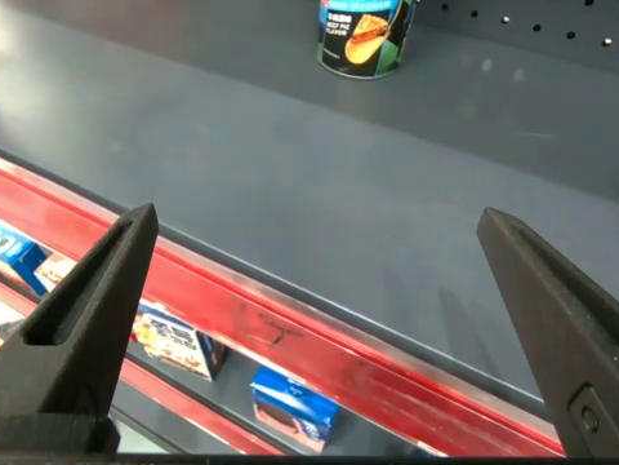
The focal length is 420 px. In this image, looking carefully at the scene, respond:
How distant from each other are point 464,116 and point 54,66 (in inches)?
12.85

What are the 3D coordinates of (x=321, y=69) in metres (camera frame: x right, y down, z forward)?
(0.010, -0.137, 0.354)

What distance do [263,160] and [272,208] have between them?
4.2cm

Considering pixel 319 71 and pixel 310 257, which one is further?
pixel 319 71

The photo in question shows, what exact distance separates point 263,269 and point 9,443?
0.582ft

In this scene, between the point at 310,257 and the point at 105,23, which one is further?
the point at 105,23

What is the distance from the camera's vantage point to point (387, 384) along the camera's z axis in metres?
0.204

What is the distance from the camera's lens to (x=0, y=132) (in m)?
0.278

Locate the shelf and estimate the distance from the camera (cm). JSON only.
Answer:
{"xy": [396, 168], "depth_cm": 28.8}

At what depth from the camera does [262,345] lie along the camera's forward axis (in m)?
0.212

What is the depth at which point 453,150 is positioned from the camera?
0.997 feet

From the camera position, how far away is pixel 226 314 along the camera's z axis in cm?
21.9

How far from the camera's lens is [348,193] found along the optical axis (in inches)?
10.69

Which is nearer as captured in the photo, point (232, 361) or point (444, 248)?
point (444, 248)

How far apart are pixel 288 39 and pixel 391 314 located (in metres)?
0.275

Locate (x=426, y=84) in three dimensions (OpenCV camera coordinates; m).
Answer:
(0.096, -0.122, 0.352)

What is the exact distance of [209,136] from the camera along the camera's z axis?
0.292 metres

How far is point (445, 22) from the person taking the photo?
1.413ft
